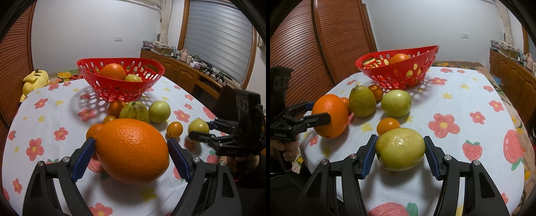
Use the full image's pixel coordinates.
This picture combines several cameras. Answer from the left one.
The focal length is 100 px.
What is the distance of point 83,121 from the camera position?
204mm

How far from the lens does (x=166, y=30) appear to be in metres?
1.582

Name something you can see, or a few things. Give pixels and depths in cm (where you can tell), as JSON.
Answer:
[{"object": "red perforated basket", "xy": [116, 89], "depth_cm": 20.4}, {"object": "green fruit", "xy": [133, 78], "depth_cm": 28.6}, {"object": "yellow plush toy", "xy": [35, 81]}, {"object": "wooden cabinet", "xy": [183, 73], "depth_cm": 132.2}]

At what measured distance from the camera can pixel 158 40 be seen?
1.931m

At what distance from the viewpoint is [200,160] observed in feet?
0.209

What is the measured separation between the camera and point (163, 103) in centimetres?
21.5

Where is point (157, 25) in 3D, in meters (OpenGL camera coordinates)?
(0.603, 2.047, -1.764)

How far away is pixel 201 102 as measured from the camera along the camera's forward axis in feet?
4.779

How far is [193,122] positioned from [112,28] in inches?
85.77

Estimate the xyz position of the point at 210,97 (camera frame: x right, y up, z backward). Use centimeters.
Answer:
(125.0, 20.2, -127.9)

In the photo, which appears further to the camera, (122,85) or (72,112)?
(72,112)

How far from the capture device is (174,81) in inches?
59.28

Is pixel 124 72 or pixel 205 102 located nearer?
pixel 124 72

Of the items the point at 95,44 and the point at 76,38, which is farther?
the point at 95,44

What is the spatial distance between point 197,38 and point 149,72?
1.864m

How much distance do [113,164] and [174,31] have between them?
242.1cm

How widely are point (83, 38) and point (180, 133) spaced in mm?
2118

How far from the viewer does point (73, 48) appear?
143.8 cm
